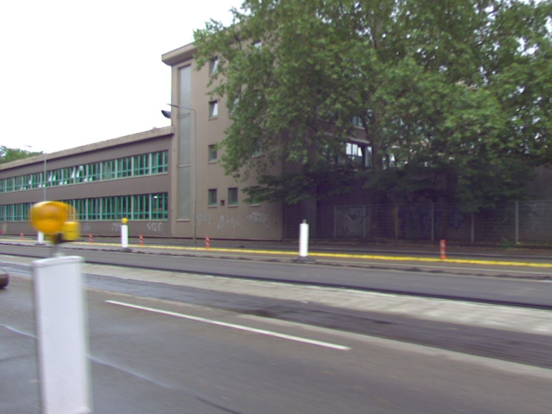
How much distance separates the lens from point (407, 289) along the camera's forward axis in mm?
10296

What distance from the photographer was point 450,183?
104 feet

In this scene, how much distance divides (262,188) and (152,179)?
16.4 meters

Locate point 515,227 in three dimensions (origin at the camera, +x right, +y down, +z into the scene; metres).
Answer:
(12.67, 1.07, 26.45)

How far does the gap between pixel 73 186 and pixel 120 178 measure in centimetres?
1157

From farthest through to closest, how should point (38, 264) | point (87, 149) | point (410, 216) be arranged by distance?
point (87, 149) → point (410, 216) → point (38, 264)

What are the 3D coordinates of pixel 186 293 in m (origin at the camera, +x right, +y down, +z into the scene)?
(-1.91, 1.82, 11.57)

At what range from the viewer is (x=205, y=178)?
45.9 m

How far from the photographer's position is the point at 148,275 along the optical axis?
16067 mm

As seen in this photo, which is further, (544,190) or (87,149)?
(87,149)

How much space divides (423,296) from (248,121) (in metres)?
24.7

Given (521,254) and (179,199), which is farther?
(179,199)

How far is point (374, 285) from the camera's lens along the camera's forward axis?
437 inches

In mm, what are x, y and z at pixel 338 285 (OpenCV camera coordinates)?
(1380, 1673, 11401)

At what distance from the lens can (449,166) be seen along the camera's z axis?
1092 inches

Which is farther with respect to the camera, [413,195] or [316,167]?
[316,167]

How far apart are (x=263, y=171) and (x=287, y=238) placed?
591cm

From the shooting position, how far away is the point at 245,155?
107 ft

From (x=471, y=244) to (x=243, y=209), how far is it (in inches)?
760

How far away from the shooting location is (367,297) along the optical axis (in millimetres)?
10052

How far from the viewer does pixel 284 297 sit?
1048 cm

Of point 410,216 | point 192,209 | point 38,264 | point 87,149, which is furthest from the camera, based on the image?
point 87,149

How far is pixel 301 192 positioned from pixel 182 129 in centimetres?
1840
